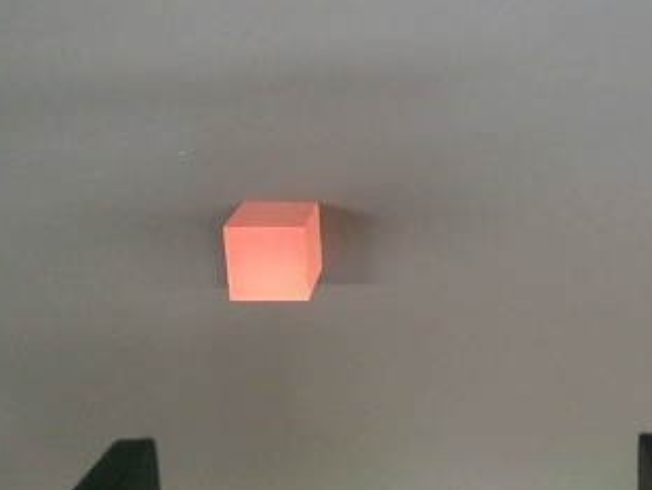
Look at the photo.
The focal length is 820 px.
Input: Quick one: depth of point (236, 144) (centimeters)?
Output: 66.2 cm.
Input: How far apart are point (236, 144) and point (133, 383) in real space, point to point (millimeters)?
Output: 244 mm.
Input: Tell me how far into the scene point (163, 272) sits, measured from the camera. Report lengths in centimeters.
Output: 71.7 cm.
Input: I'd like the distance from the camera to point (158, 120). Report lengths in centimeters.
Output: 66.6 cm.
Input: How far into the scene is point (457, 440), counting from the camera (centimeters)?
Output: 73.0 cm.
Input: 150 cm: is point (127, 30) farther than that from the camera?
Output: No.
